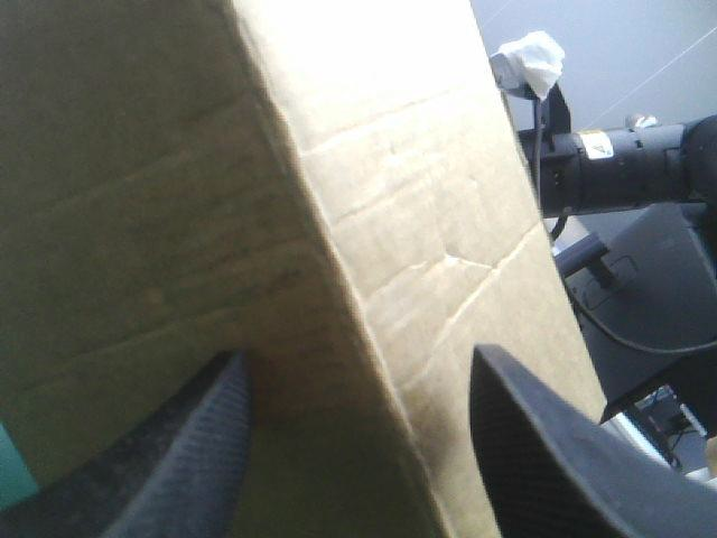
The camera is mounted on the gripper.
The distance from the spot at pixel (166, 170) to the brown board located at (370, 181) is 0.043 meters.
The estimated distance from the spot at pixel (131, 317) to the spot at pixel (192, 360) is 0.016 meters.
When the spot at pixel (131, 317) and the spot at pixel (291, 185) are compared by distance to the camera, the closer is the spot at pixel (291, 185).
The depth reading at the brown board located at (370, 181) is 0.123 meters.
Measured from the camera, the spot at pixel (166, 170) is 0.109 meters away.
